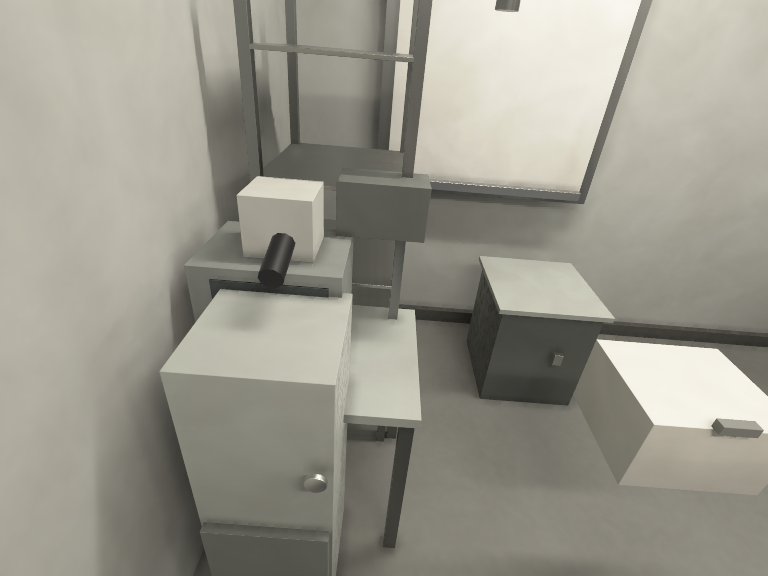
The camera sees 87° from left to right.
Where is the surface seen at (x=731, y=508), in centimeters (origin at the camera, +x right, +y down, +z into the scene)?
(170.4, 108.1, 199.8)

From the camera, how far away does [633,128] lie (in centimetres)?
248.5

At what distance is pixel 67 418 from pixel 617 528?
2174mm

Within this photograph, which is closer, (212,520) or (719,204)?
(212,520)

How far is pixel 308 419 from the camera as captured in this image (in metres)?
0.986

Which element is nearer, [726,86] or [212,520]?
[212,520]

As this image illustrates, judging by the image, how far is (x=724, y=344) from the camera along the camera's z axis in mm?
3213

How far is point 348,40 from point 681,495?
2.974m

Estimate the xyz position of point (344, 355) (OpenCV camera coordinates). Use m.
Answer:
(-0.110, 0.188, 1.133)

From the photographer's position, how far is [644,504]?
1982mm

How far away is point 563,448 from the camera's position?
2.234 m

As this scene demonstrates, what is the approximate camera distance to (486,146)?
2432mm

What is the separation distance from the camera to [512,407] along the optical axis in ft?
8.095

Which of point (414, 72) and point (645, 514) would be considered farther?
point (645, 514)

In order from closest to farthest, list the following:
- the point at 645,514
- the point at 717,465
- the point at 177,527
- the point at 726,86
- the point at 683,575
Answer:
the point at 717,465
the point at 177,527
the point at 683,575
the point at 645,514
the point at 726,86

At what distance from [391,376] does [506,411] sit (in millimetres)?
1269

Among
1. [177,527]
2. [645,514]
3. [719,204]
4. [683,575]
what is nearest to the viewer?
[177,527]

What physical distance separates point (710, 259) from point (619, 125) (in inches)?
49.91

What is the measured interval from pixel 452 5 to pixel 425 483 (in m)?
2.408

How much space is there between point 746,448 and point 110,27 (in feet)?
6.035

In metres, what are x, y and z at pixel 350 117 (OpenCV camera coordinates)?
(-0.206, -1.047, 2.504)

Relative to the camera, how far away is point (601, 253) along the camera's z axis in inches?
114.65

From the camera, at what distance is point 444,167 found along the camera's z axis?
250.2 centimetres
